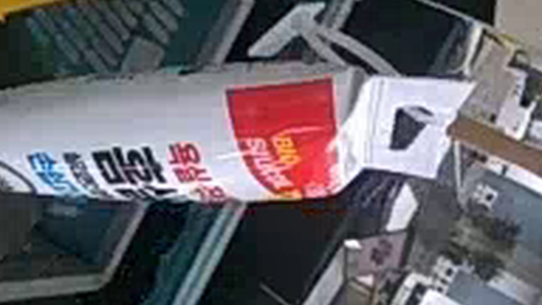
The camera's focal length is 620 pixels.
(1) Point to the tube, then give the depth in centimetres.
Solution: (196, 136), 10.0 centimetres
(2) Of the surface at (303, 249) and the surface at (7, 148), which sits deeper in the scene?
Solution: the surface at (303, 249)
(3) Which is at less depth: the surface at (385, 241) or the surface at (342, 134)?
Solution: the surface at (342, 134)
